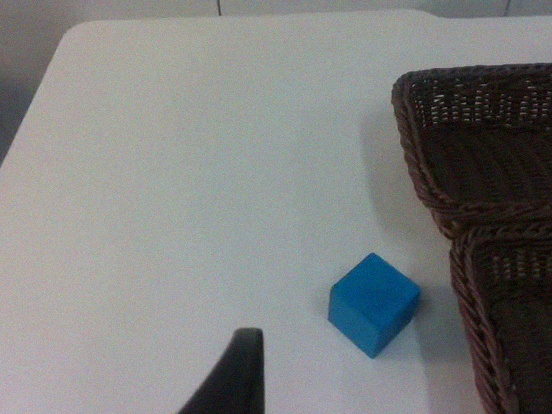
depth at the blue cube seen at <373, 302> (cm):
39.2
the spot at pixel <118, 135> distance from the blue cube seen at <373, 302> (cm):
35.4
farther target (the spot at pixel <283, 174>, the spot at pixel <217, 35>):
spot at pixel <217, 35>
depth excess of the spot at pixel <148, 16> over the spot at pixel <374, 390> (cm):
36.0
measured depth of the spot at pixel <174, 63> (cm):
68.6
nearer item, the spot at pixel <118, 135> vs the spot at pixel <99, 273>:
spot at pixel <99, 273>
